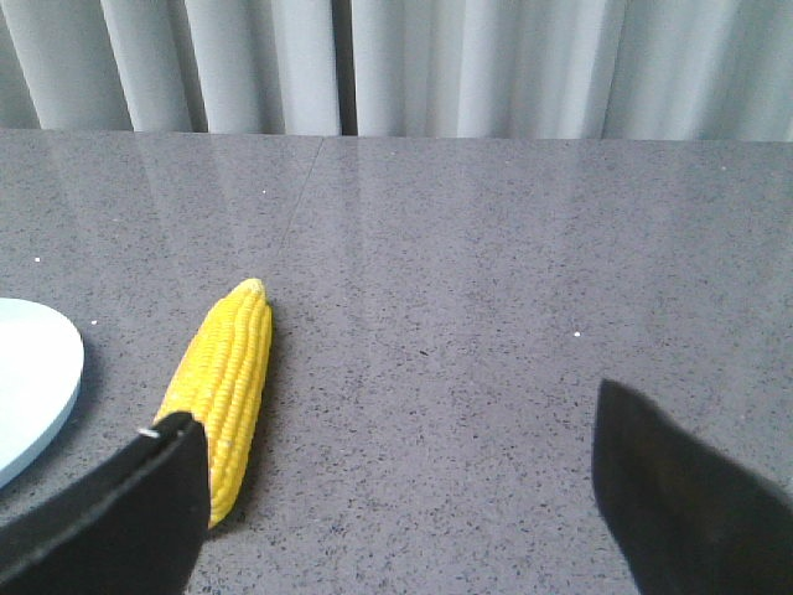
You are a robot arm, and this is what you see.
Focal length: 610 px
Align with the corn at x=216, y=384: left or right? Left
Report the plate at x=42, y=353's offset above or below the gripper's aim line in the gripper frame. 0.108 meters down
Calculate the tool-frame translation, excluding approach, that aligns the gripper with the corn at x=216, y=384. 0.096 meters to the left, then 0.090 meters down
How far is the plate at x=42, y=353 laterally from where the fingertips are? 0.226 meters to the left
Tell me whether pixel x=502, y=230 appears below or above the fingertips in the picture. Above
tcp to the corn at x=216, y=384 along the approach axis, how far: 0.180 meters
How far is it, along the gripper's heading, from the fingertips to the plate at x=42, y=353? 0.250 meters
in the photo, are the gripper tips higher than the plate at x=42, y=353 No
